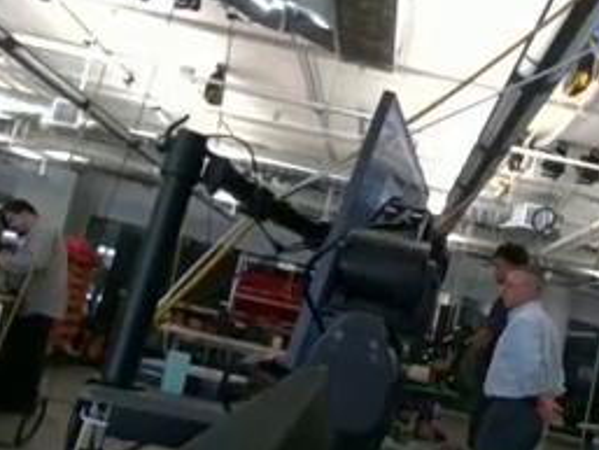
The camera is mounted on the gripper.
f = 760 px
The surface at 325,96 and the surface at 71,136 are 5.3 feet apart.
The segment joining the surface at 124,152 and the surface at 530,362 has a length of 9.8 feet.
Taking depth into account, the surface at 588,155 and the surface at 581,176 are 0.7 feet apart.
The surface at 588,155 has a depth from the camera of 14.0 feet.
